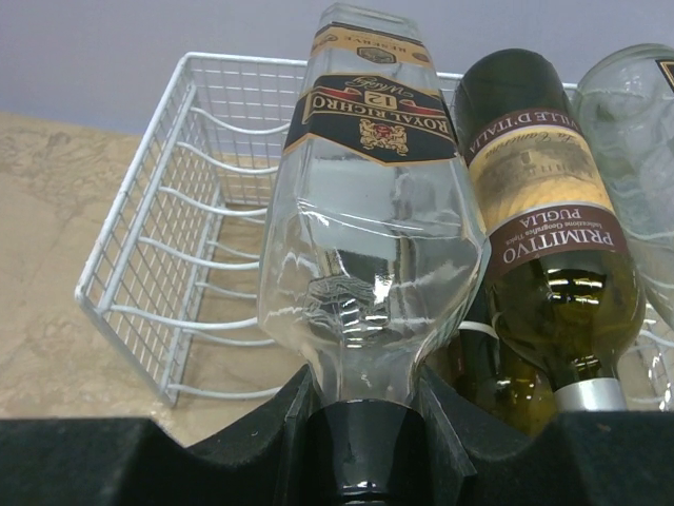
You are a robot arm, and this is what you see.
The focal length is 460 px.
Prompt: Point (194, 317) — depth? [m] Just the number.
Response: 0.362

Prompt: How far back from the lens is point (475, 134)? [m] Just the number.
Response: 0.274

Prompt: farther from camera: point (559, 391) than point (95, 66)?
Response: No

Prompt: What's the depth of point (503, 211) in this frame? [m] Just the number.
Response: 0.230

Prompt: At what distance from the camera does point (276, 257) appear? [m] Just the number.
Response: 0.132

Prompt: How far into the scene is point (421, 53), counting from the camera? [m] Just the number.
Response: 0.215

